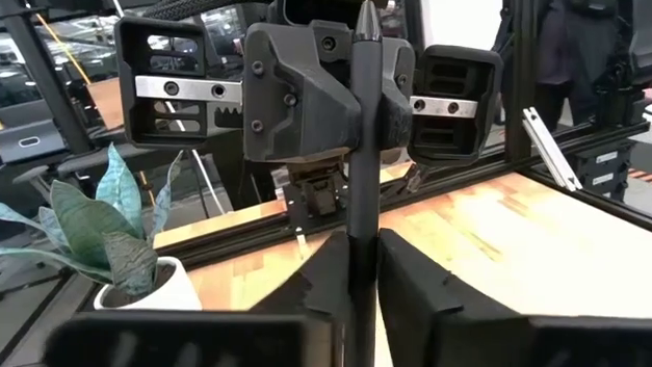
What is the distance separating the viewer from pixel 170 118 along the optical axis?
0.166 meters

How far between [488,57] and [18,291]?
121.28 inches

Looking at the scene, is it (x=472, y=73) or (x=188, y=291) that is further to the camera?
(x=188, y=291)

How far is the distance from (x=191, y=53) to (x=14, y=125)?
1807 mm

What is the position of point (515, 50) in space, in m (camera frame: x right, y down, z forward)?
(0.296, -0.208, 0.519)

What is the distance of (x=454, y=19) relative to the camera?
2.943m

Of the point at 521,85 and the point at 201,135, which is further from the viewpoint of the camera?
the point at 521,85

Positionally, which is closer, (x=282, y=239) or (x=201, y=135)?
(x=201, y=135)

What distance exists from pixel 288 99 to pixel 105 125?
1033 mm

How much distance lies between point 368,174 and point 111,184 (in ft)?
1.239

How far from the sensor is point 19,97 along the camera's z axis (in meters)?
2.521

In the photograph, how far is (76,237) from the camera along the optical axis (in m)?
0.300

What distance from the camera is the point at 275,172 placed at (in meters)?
0.864

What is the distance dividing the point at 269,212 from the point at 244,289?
199 millimetres

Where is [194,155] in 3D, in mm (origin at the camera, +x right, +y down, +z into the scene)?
(-327, -70, 845)

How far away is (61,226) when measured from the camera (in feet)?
0.929

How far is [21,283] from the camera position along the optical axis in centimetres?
231.7

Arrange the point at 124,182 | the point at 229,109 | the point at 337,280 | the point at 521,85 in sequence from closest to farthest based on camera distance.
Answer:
the point at 337,280 < the point at 229,109 < the point at 124,182 < the point at 521,85

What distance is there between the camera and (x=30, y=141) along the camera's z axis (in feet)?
4.561

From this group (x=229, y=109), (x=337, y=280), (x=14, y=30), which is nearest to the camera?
(x=337, y=280)

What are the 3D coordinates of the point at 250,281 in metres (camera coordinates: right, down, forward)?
(-0.107, 0.139, 0.477)

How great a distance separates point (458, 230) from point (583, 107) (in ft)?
1.419

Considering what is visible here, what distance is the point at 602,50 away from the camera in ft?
1.951
